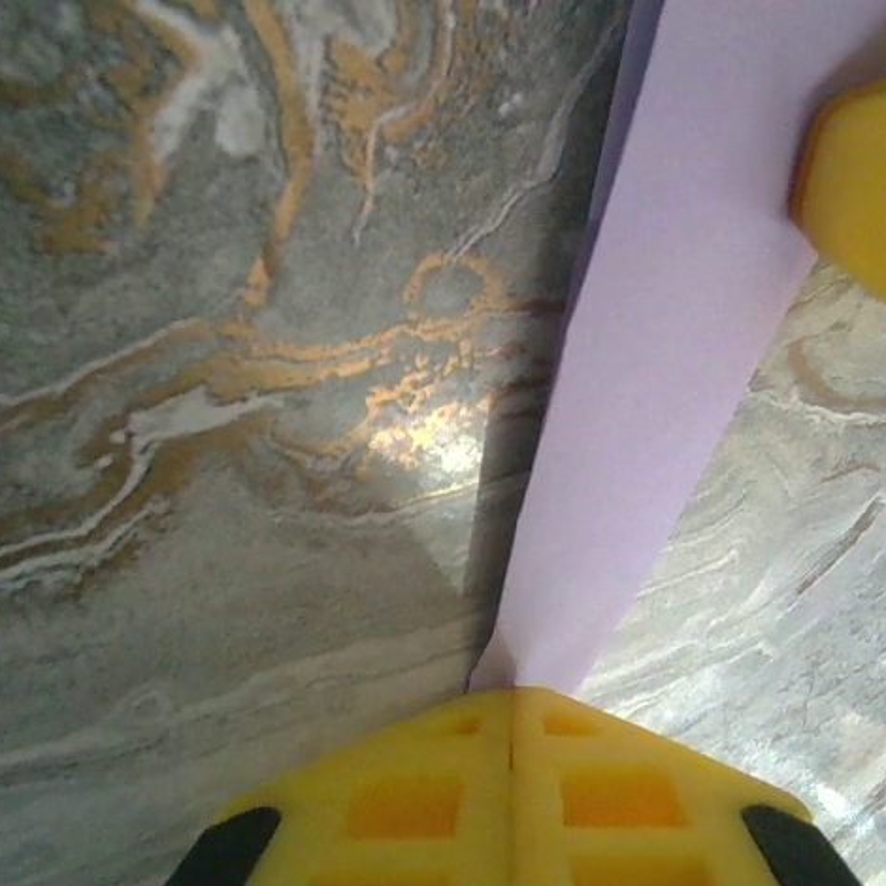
What's the horizontal offset of the paper located at x=698, y=264 from the tool tip in this view? (in millimetres)
Answer:
21 millimetres to the right, roughly.
Estimate how much forward motion is left before the fingertips draw even with the paper located at x=698, y=264. (in millimetres)
Answer:
About 14 millimetres along the axis.
